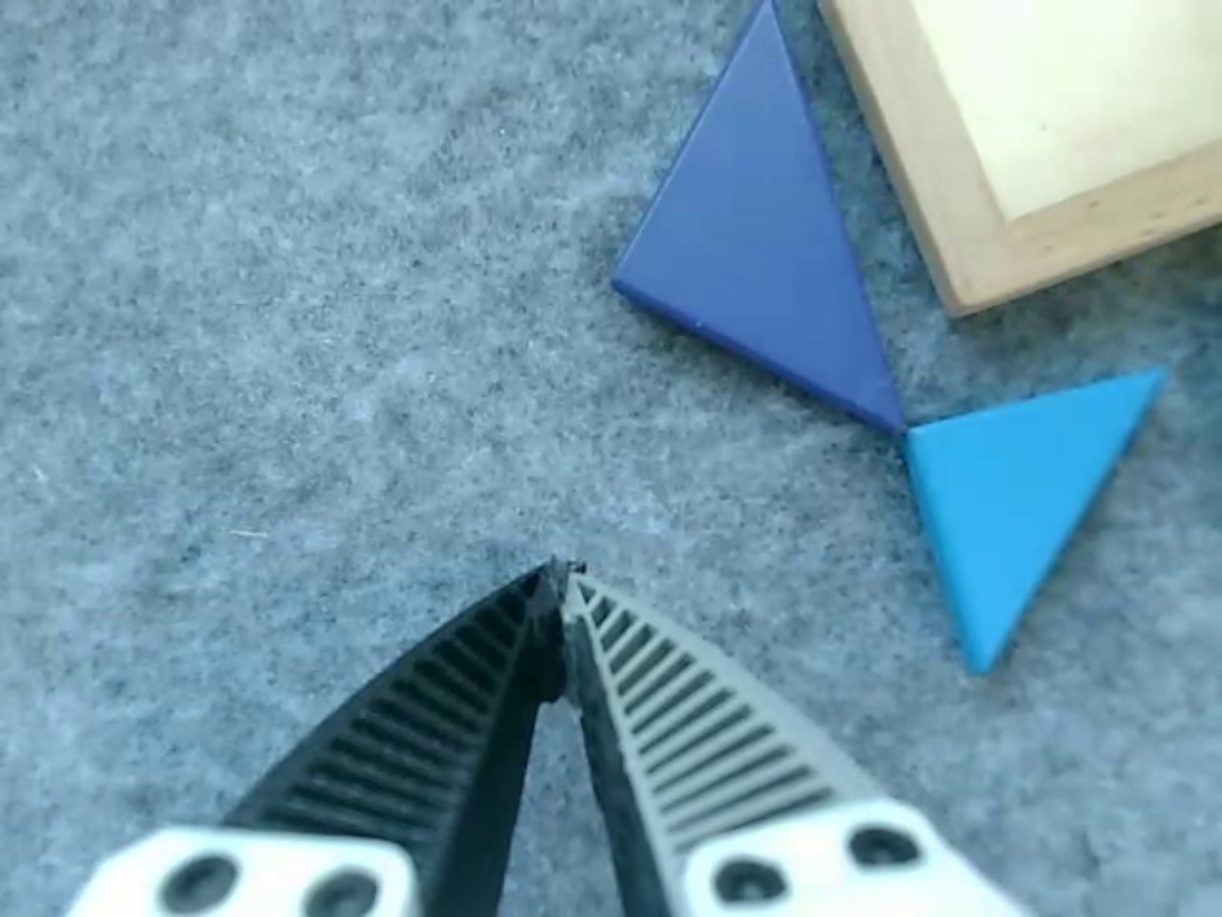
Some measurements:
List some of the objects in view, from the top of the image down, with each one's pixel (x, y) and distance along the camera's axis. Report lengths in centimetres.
1. wooden tray: [1026, 146], 12.1 cm
2. dark blue triangle: [743, 243], 12.2 cm
3. light blue triangle: [1001, 491], 11.4 cm

